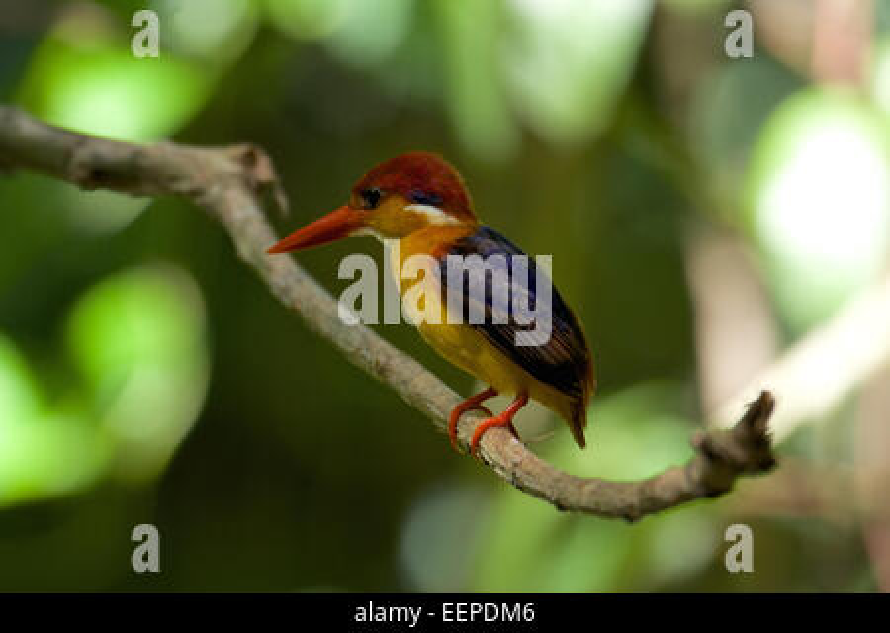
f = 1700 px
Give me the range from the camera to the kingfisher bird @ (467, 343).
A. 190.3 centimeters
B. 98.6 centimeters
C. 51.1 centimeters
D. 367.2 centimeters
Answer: C. 51.1 centimeters
